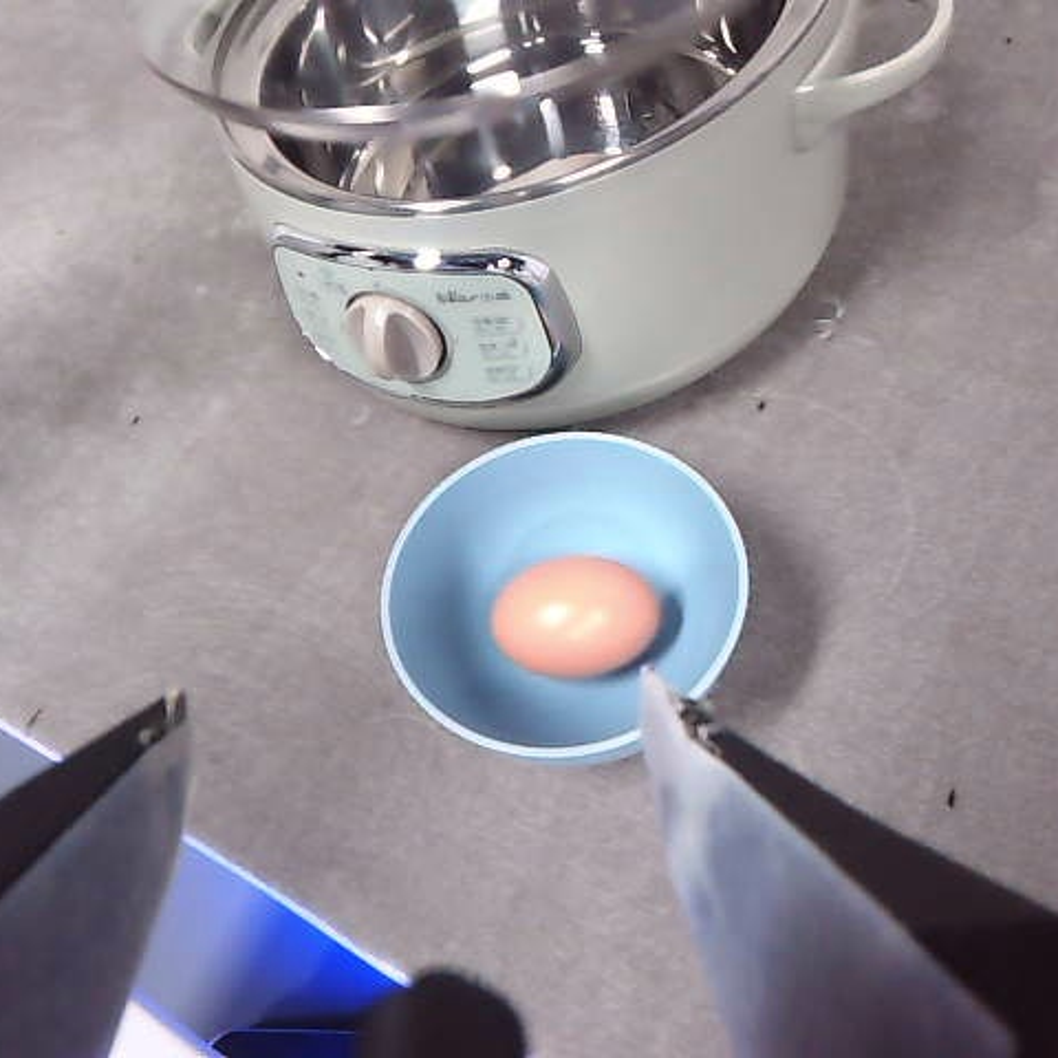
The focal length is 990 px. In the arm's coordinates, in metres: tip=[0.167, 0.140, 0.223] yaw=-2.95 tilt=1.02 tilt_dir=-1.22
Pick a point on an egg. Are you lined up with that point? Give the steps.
Egg: pixel (576, 616)
Where the gripper would land if it went straight down: (591, 1015)
Gap right in the image ~ 0.011 m
Gap up in the image ~ 0.114 m
Image right, in the arm's axes = (cos(yaw), sin(yaw)) = (cos(-2.95), sin(-2.95)) = (-0.982, -0.190)
Image up, in the arm's axes = (-sin(yaw), cos(yaw)) = (0.190, -0.982)
Move = gap right * image right + gap up * image up = 0.011 * (-0.982, -0.190) + 0.114 * (0.190, -0.982) = (0.011, -0.114) m
New position = tip + move = (0.167, 0.140) + (0.011, -0.114) = (0.178, 0.026) m
Length of the move = sqrt(0.011**2 + (-0.114)**2) = 0.115 m
Lined up (within 0.02 m)? 0.115 >= 0.02, so no
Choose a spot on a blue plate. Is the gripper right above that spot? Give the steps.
Blue plate: pixel (556, 494)
Where the gripper would land if it went straight down: (591, 1015)
Gap right in the image ~ 0.007 m (measured parallel to the ground, though from here the point appears left of the landing spot)
Gap up in the image ~ 0.170 m
Image right, in the arm's axes = (cos(yaw), sin(yaw)) = (cos(-2.95), sin(-2.95)) = (-0.982, -0.190)
Image up, in the arm's axes = (-sin(yaw), cos(yaw)) = (0.190, -0.982)
Move = gap right * image right + gap up * image up = 0.007 * (-0.982, -0.190) + 0.170 * (0.190, -0.982) = (0.025, -0.168) m
New position = tip + move = (0.167, 0.140) + (0.025, -0.168) = (0.192, -0.028) m
Length of the move = sqrt(0.025**2 + (-0.168)**2) = 0.170 m
Lined up (within 0.02 m)? 0.170 >= 0.02, so no
